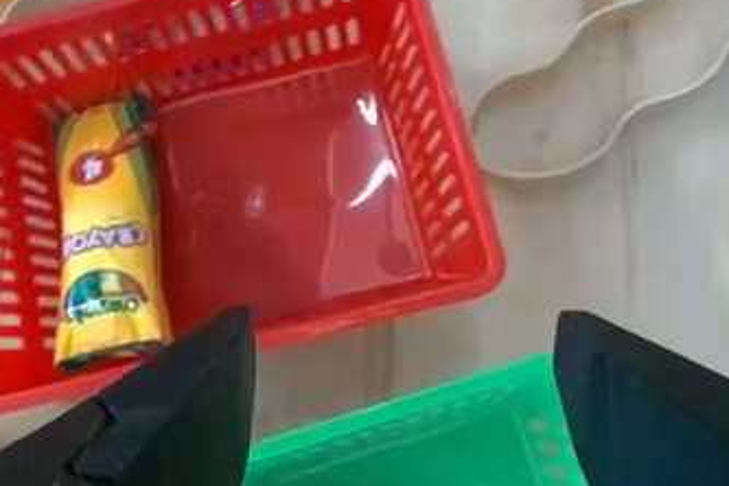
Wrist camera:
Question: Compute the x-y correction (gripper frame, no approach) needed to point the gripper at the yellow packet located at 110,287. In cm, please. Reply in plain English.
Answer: It's 7.7 cm to the left and 3.2 cm down.

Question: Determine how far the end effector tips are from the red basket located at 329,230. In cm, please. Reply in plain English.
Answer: 14.0 cm.

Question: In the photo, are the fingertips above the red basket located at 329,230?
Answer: No.

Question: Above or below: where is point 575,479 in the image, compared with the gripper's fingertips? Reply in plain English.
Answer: In the image, point 575,479 is below the gripper's fingertips.

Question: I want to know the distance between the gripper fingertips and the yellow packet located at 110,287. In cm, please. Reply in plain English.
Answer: Looks like 12.4 cm.

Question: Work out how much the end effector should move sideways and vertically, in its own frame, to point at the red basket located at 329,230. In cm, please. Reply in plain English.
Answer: The sideways and vertical offset from the gripper's axis to the red basket located at 329,230 is 1.4 cm to the left and 3.1 cm down.

